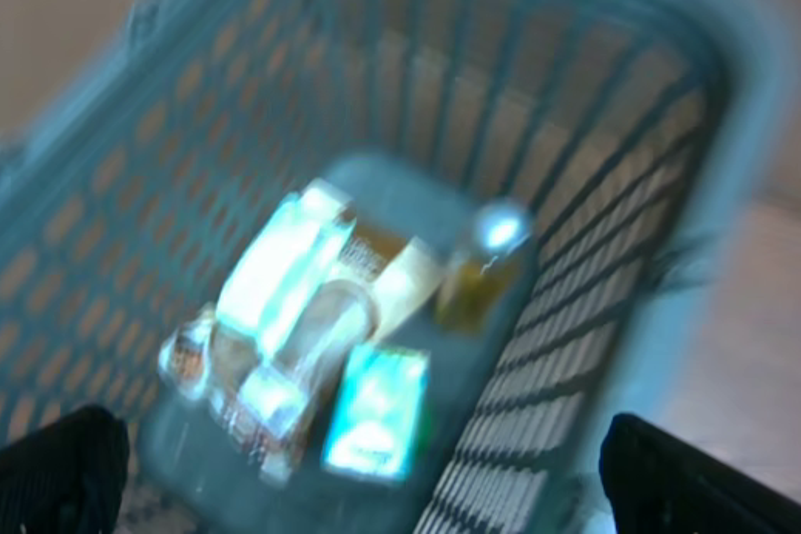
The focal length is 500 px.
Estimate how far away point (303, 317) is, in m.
0.411
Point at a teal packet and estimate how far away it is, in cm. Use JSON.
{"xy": [368, 451], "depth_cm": 30.1}
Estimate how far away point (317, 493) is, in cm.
39.6
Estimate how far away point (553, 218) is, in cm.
42.2
